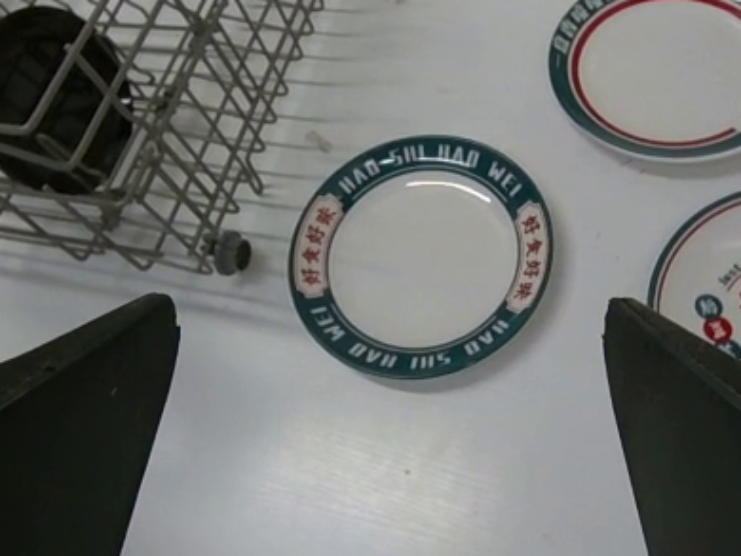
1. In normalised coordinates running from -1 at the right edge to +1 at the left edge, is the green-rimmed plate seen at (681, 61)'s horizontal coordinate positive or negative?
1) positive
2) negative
2
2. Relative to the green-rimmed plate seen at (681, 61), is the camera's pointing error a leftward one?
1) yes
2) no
1
